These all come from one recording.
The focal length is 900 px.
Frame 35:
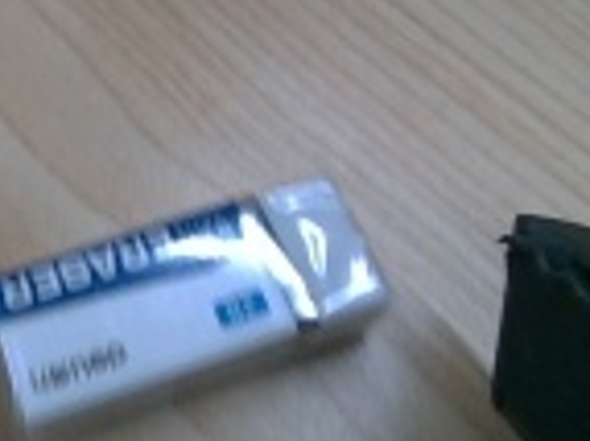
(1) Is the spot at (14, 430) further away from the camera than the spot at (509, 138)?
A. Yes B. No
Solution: B
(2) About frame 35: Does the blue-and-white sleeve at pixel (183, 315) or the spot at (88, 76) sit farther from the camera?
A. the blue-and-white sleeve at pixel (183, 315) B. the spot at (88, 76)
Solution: B
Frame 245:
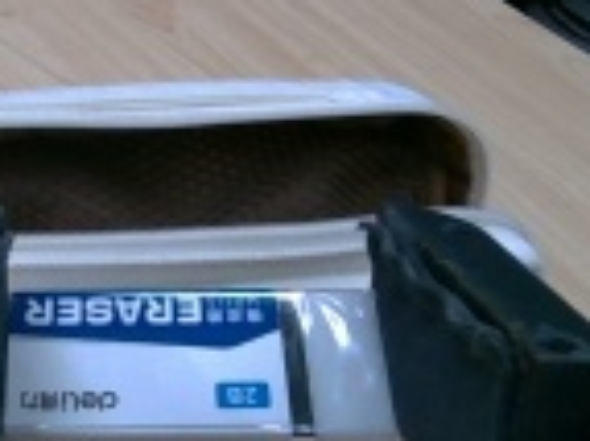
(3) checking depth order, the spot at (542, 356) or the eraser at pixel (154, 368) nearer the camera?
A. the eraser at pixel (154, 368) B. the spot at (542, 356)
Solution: B
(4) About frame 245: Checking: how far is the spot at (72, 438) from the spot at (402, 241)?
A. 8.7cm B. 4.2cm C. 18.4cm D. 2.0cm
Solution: B
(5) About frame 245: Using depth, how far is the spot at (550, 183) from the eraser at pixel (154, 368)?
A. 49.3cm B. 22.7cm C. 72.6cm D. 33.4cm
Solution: D
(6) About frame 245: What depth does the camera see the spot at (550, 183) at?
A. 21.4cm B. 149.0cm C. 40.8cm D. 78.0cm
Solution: C
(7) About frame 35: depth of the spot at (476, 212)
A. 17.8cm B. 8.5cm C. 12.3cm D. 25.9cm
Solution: C
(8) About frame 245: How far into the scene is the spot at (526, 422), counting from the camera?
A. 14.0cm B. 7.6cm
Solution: B
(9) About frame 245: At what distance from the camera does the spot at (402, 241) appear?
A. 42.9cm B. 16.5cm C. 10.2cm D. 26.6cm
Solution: C
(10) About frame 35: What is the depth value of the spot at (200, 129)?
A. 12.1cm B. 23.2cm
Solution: A
